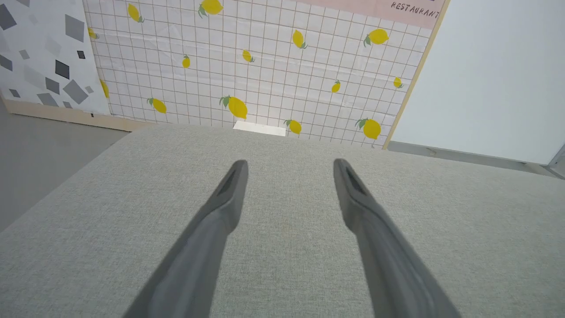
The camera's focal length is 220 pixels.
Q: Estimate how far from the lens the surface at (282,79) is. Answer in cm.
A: 86.6 centimeters
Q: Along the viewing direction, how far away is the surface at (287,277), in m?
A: 0.198 meters
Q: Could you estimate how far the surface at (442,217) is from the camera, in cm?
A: 28.8 centimeters
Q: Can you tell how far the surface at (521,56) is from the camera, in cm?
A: 93.1 centimeters
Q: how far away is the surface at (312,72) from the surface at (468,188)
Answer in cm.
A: 64.4 centimeters
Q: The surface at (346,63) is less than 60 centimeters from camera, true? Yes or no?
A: no
